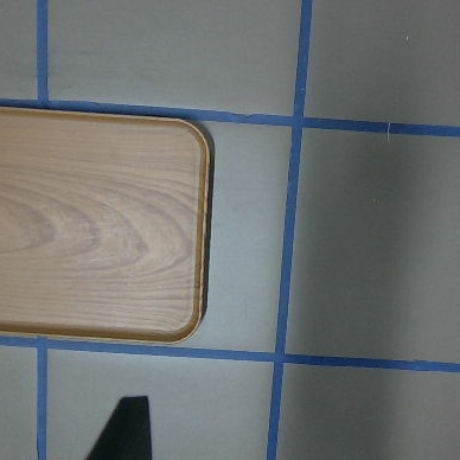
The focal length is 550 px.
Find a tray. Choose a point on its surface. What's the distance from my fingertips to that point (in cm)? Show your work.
Where the fingertips would meet: pixel (313, 407), depth ≈ 16.0 cm
Tray: pixel (49, 222), depth ≈ 53.5 cm
Forward = object depth − fingertip depth = 53.5 − 16.0 = 37.5 cm
Right of the fingertips ≈ -23.0 cm
Down from the fingertips ≈ -4.4 cm
Distance = √(forward² + right² + down²) = √(37.5² + (-23.0)² + (-4.4)²) = 44.2 cm
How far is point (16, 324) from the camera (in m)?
0.551
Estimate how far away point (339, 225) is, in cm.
53.9
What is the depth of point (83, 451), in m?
0.576
